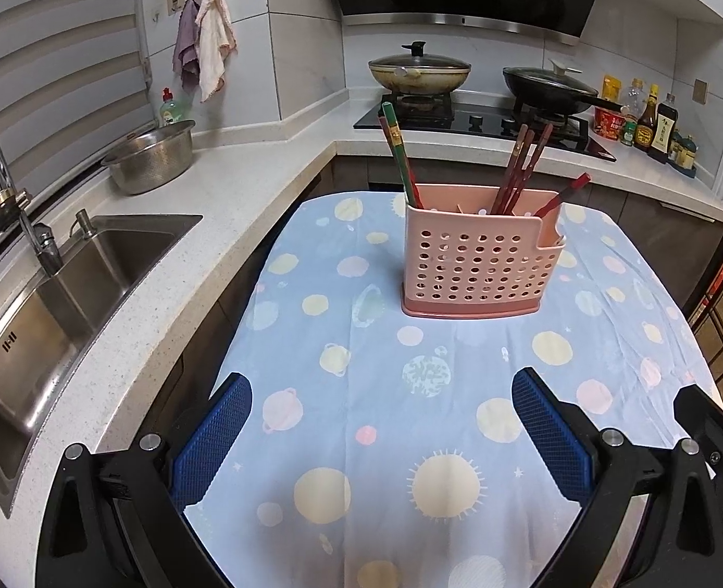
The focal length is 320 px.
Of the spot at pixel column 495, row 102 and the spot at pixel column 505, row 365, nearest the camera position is the spot at pixel column 505, row 365.
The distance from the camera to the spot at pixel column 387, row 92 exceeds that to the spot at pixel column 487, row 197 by 76.6 cm.
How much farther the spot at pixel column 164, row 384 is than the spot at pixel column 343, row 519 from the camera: 8.1 cm.
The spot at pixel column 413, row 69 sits 70.3 cm from the camera.
